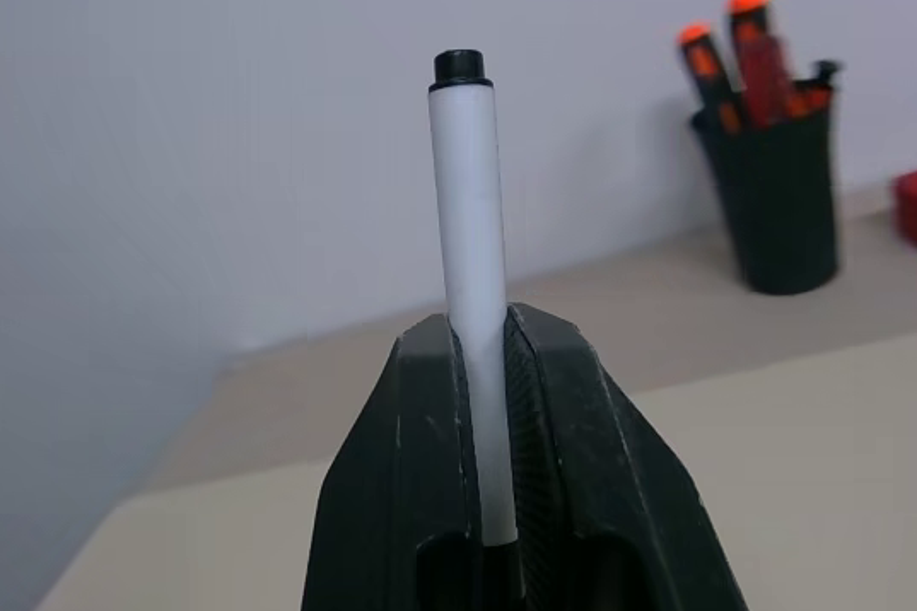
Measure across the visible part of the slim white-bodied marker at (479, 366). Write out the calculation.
Real span ≈ 6.5 cm
Opposite edges: (460, 81), (491, 546)
Span in pixels = sqrt((491 - 460)^2 + (546 - 81)^2) = 466 px
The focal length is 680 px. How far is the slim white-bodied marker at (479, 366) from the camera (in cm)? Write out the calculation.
Distance = focal length * real span / span in pixels = 680 * 6.5 / 466 = 9.5 cm
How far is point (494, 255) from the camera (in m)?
0.10
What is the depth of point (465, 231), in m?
0.10
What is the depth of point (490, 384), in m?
0.09
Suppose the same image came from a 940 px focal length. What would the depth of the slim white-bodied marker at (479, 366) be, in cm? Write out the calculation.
Distance = focal length * real span / span in pixels = 940 * 6.5 / 466 = 13.1 cm
